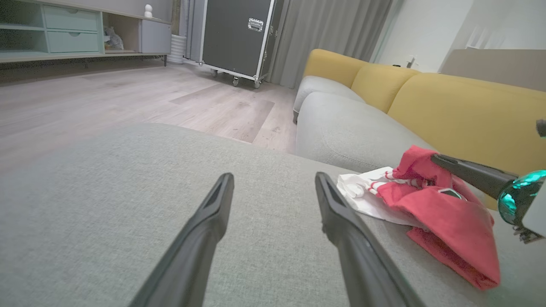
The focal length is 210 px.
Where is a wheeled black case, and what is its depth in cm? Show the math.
Position in the image: (239, 38)
Opposite edges: (203, 39), (267, 44)
Apparent size = sqrt((267 - 203)^2 + (44 - 39)^2) = 64 px
True size: about 70.0 cm
Depth = focal length * true size / apparent size = 210 * 70.0 / 64 = 229.7 cm
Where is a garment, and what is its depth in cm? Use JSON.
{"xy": [430, 204], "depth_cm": 22.8}
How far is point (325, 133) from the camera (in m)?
0.719
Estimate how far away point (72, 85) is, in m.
1.348
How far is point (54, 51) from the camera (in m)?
1.293
